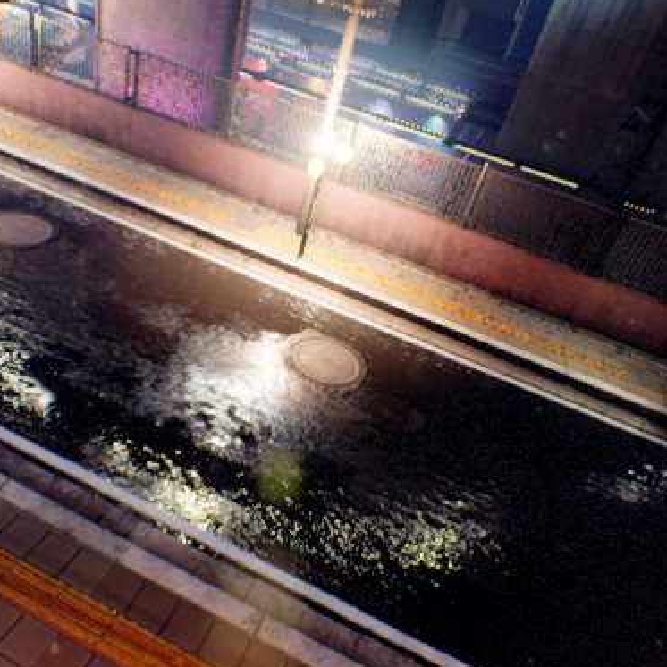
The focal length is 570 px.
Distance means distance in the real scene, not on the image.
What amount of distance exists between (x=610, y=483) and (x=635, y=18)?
53.1 feet

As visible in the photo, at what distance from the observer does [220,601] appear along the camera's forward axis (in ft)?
16.4

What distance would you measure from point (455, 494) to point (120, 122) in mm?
10585

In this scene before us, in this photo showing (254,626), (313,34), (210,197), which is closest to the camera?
(254,626)

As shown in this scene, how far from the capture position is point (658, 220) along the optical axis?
66.8 feet

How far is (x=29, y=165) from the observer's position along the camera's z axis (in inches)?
448

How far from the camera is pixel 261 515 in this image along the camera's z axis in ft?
20.0

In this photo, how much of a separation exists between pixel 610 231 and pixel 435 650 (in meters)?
7.90

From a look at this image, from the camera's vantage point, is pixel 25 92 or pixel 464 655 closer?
pixel 464 655

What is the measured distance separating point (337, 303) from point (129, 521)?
5.60m

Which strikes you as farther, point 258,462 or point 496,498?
point 496,498

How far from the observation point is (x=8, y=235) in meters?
9.24

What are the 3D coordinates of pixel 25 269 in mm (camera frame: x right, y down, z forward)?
(-4788, -994, 8603)

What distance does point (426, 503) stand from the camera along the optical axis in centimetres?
690

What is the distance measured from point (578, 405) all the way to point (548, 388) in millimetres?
517

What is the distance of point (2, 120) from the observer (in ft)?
41.5

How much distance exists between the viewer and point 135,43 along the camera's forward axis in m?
13.3

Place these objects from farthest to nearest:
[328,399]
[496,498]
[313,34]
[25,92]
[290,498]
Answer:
1. [313,34]
2. [25,92]
3. [328,399]
4. [496,498]
5. [290,498]

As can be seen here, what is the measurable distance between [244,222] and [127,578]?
789 cm

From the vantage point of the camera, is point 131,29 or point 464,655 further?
point 131,29

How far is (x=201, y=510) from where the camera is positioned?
19.5 ft

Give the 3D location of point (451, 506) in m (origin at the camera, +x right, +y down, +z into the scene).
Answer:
(1.39, 2.08, 6.96)

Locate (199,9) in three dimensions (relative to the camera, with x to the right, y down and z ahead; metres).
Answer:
(-3.00, -7.14, 12.47)
